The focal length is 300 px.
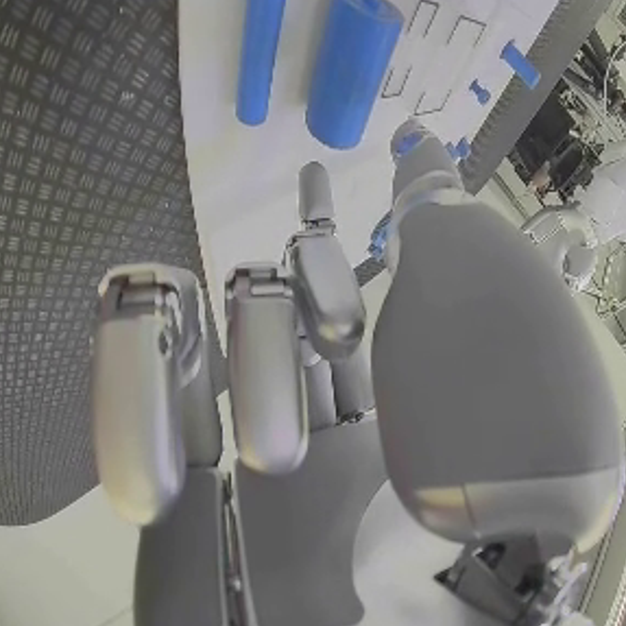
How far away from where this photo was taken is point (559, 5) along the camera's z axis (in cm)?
17.9

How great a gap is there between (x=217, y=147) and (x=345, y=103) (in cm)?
6.5

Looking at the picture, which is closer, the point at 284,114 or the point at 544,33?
the point at 284,114

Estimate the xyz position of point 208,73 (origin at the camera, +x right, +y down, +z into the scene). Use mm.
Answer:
(-47, -75, 101)

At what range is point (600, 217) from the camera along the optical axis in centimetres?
23.2

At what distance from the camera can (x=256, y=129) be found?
0.138m

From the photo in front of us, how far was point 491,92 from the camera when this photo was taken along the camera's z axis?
0.254 metres

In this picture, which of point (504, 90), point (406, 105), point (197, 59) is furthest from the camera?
point (504, 90)

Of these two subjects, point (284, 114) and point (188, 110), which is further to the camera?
point (284, 114)

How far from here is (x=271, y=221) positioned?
207 mm

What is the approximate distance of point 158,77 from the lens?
9.4 cm

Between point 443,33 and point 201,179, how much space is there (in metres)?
0.165

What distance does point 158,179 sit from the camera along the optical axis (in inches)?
5.15

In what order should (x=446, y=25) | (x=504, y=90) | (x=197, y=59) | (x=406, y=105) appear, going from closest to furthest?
(x=197, y=59), (x=446, y=25), (x=406, y=105), (x=504, y=90)

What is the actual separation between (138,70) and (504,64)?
33.1cm

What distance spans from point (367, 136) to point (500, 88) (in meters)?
0.225

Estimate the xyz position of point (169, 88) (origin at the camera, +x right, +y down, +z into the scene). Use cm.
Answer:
(-6.3, -6.9, 10.0)

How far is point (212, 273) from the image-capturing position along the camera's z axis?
211mm

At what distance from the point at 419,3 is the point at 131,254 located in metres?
0.191

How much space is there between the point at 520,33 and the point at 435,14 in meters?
0.179

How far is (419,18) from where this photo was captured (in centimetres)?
11.6

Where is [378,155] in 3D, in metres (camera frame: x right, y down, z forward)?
(0.052, -0.104, 0.224)
